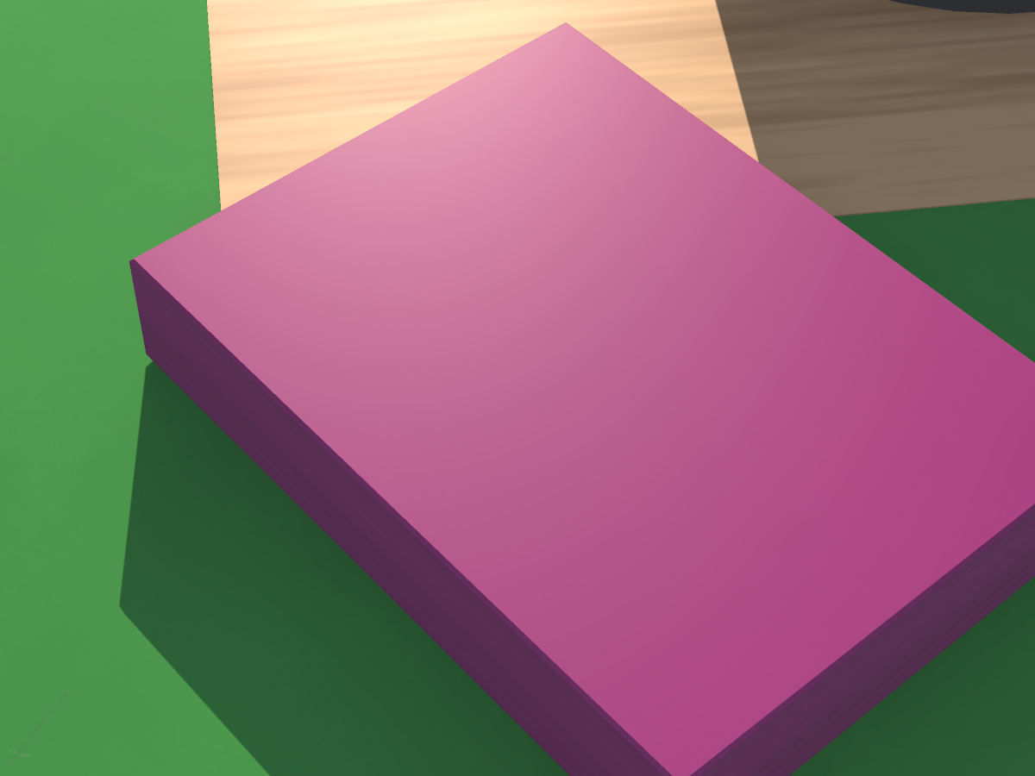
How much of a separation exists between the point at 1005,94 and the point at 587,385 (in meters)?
0.170

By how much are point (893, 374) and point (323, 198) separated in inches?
5.04

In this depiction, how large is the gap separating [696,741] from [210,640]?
0.106 meters

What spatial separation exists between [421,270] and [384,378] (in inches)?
1.23

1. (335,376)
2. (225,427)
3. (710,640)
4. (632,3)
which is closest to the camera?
(710,640)

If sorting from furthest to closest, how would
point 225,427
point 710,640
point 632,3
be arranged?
point 632,3 > point 225,427 > point 710,640

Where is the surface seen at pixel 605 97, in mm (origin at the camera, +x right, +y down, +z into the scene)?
(20, -66, 474)

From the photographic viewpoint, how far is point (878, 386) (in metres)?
0.416

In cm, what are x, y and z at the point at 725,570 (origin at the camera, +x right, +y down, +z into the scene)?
(3.9, 3.4, 38.6)

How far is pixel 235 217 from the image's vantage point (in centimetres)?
44.6

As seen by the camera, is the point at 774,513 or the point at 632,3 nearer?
the point at 774,513

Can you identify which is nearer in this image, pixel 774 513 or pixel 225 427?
pixel 774 513

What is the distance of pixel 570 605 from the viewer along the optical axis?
0.380m

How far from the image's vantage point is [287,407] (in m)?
0.411

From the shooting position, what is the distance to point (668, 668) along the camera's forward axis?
1.217 feet

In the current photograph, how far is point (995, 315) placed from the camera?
47.3 cm

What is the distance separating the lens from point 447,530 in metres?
0.391

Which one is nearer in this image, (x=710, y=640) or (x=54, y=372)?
(x=710, y=640)

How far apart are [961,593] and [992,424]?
1.42 inches

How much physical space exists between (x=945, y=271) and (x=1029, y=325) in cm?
2.4

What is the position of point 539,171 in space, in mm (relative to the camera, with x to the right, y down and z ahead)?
(5, -48, 457)

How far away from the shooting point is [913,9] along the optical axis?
545 millimetres

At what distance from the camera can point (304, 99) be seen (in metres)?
0.519
